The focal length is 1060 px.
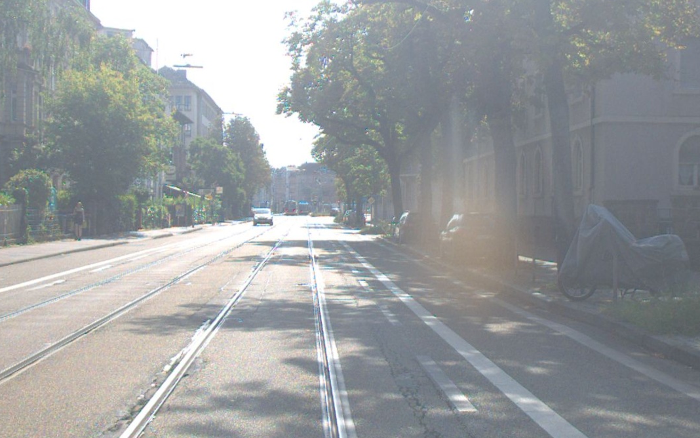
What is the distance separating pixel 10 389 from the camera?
8.85 meters

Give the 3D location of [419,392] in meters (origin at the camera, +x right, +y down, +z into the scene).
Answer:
(0.59, 1.41, 9.05)

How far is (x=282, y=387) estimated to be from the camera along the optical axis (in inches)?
358

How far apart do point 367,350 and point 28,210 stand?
32.5m

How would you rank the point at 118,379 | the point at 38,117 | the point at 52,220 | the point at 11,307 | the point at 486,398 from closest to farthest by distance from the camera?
1. the point at 486,398
2. the point at 118,379
3. the point at 11,307
4. the point at 52,220
5. the point at 38,117

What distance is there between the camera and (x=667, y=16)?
880 inches

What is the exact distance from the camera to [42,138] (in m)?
58.5

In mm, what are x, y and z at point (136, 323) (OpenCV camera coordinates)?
(-2843, 1326, 14101)

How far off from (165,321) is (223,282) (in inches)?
294

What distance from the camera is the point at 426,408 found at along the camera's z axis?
27.0ft

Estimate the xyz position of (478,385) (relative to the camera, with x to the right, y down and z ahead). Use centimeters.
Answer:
(114, 141, 938)

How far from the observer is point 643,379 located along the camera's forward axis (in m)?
9.91

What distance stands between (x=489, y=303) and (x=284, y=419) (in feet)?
35.3

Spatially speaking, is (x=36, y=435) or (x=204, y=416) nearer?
(x=36, y=435)

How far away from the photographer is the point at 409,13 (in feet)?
101

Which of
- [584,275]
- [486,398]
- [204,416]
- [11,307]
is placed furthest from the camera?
[584,275]

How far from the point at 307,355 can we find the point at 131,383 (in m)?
2.26

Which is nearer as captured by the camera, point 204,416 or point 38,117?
point 204,416

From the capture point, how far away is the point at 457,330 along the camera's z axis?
13.5 meters

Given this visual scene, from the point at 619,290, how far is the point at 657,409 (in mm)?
8102

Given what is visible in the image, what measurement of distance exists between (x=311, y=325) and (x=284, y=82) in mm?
43087

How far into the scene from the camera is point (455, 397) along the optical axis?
8611mm

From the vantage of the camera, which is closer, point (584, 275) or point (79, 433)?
point (79, 433)
